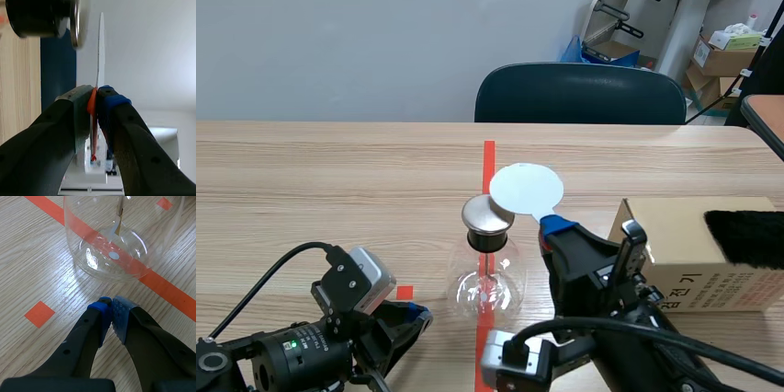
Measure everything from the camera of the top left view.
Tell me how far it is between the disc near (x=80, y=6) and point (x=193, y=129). approx 288.7 centimeters
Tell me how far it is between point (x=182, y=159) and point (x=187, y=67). approx 134.9 centimeters
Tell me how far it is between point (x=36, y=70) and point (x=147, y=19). approx 98.5 centimeters
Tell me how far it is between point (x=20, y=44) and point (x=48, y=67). approx 16.7 centimeters
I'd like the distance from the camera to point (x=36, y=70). Somewhere near 49.9 centimeters.
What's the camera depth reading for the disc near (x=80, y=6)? The camera is 10.7 centimeters from the disc near (x=80, y=6).
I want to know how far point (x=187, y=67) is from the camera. I'd estimate 173.0 centimeters.
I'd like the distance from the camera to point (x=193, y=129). Its depth is about 266.8 centimeters.
